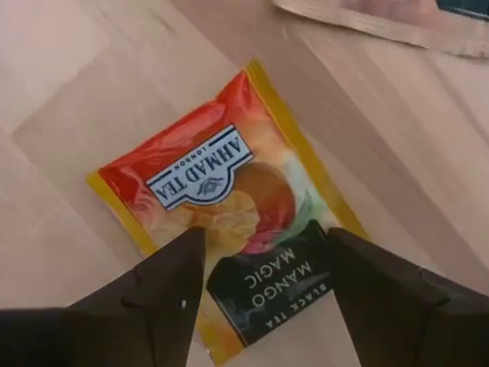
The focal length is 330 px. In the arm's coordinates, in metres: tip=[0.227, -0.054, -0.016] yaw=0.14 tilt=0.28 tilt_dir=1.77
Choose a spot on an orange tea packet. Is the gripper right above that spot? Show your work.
Orange tea packet: at (221, 194)
Spot straight below the gripper: (269, 242)
Gap right in the picture ≈ -0.015 m
Gap up in the picture ≈ 0.015 m
Picture right, in the arm's axes = (cos(yaw), sin(yaw)) = (cos(0.14), sin(0.14)) = (0.990, 0.140)
Picture up, in the arm's axes = (-sin(yaw), cos(yaw)) = (-0.140, 0.990)
Move = gap right × picture right + gap up × picture up = -0.015 × (0.990, 0.140) + 0.015 × (-0.140, 0.990) = (-0.017, 0.013) m
New position = tip + move = (0.227, -0.054) + (-0.017, 0.013) = (0.210, -0.041) m
Length of the move = √((-0.017)² + 0.013²) = 0.021 m
Lined up (within 0.02 m)? 0.021 ≥ 0.02, so no
